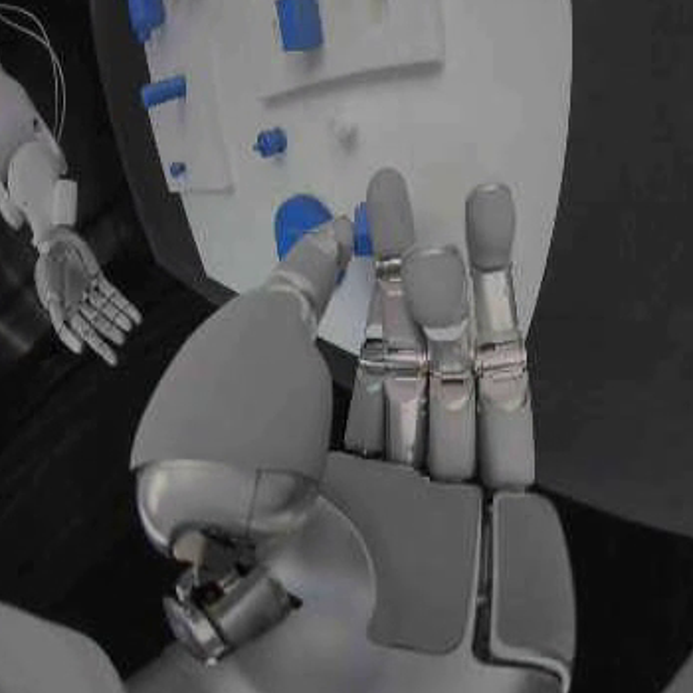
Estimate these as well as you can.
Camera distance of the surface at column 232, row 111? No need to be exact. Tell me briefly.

0.16 m or so.

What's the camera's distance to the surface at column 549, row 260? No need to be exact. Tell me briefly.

The depth is 0.10 m.

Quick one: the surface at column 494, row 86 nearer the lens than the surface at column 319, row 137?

Yes.

